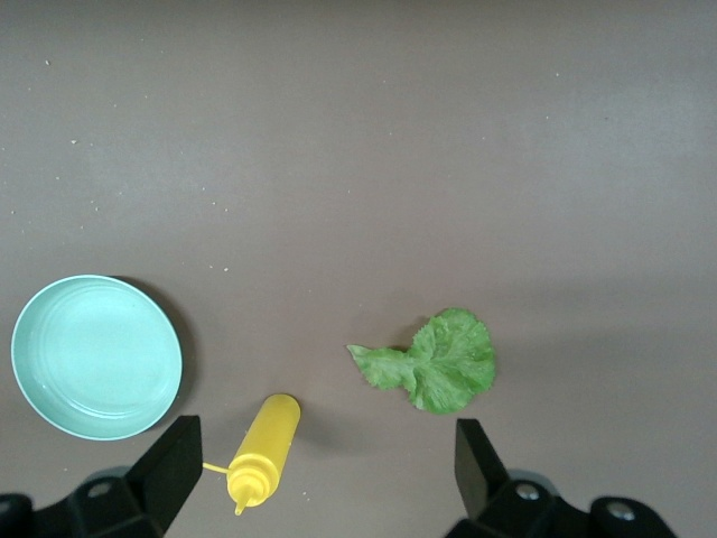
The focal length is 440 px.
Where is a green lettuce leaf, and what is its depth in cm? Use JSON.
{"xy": [446, 367], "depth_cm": 50.5}
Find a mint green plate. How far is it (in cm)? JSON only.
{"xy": [95, 348], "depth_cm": 51.7}
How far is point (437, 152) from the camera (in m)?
0.484
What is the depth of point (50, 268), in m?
0.511
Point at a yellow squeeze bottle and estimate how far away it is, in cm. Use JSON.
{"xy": [254, 470], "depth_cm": 37.9}
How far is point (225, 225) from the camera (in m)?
0.499
